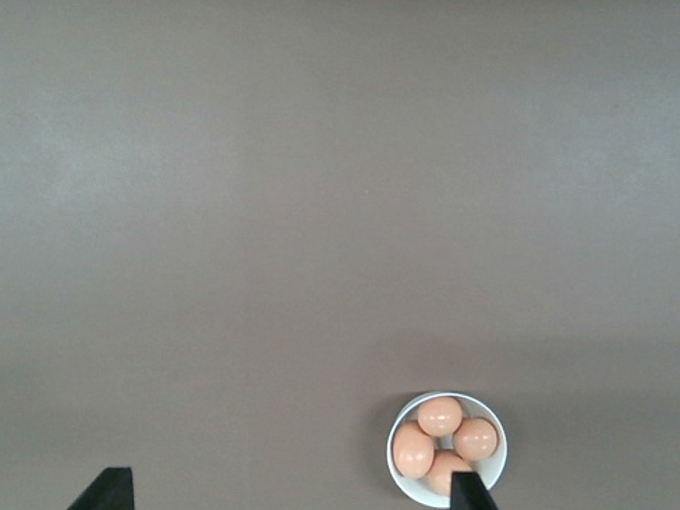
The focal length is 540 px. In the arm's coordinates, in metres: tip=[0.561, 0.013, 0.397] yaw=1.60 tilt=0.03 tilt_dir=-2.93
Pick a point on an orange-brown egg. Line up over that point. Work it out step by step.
Orange-brown egg: at (475, 441)
Where the gripper would land: (320, 312)
Gap right in the image ≈ 0.151 m
Gap up in the image ≈ -0.123 m
Image right, in the arm's axes = (cos(yaw), sin(yaw)) = (cos(1.60), sin(1.60)) = (-0.029, 1.000)
Image up, in the arm's axes = (-sin(yaw), cos(yaw)) = (-1.000, -0.029)
Move = gap right · image right + gap up · image up = 0.151 · (-0.029, 1.000) + (-0.123) · (-1.000, -0.029) = (0.119, 0.155) m
Target = tip + move = (0.561, 0.013) + (0.119, 0.155) = (0.680, 0.168) m
Distance to move = √(0.119² + 0.155²) = 0.195 m
Lined up before the move (within 0.02 m)? 0.195 ≥ 0.02, so no
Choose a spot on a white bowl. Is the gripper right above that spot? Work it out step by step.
White bowl: at (491, 466)
Where the gripper would land: (320, 312)
Gap right in the image ≈ 0.170 m
Gap up in the image ≈ -0.153 m
Image right, in the arm's axes = (cos(yaw), sin(yaw)) = (cos(1.60), sin(1.60)) = (-0.029, 1.000)
Image up, in the arm's axes = (-sin(yaw), cos(yaw)) = (-1.000, -0.029)
Move = gap right · image right + gap up · image up = 0.170 · (-0.029, 1.000) + (-0.153) · (-1.000, -0.029) = (0.148, 0.174) m
Target = tip + move = (0.561, 0.013) + (0.148, 0.174) = (0.709, 0.187) m
Distance to move = √(0.148² + 0.174²) = 0.228 m
Lined up (within 0.02 m)? 0.228 ≥ 0.02, so no
